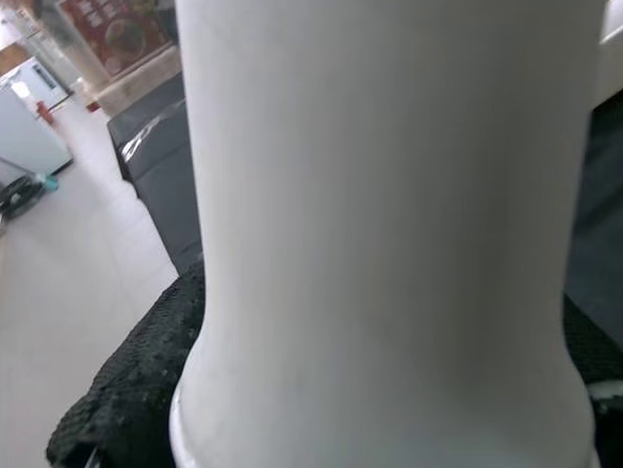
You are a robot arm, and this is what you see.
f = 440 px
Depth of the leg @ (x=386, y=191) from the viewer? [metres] Roughly 0.053 metres.
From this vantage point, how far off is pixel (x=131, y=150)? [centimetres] That's 57.7 centimetres.
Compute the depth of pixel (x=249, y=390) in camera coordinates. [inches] 2.4 inches from the camera.
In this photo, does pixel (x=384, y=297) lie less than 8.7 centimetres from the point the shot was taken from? Yes.
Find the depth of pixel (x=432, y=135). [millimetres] It's about 52 millimetres away.
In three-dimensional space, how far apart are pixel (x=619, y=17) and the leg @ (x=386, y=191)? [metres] Looks like 0.256 metres.
